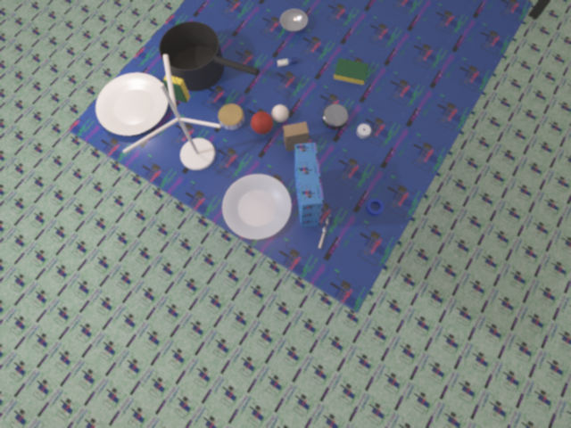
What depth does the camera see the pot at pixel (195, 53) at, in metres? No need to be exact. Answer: 1.4 meters
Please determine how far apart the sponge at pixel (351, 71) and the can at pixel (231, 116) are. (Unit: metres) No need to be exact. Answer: 0.4 meters
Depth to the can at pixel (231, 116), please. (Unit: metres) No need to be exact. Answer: 1.3 meters
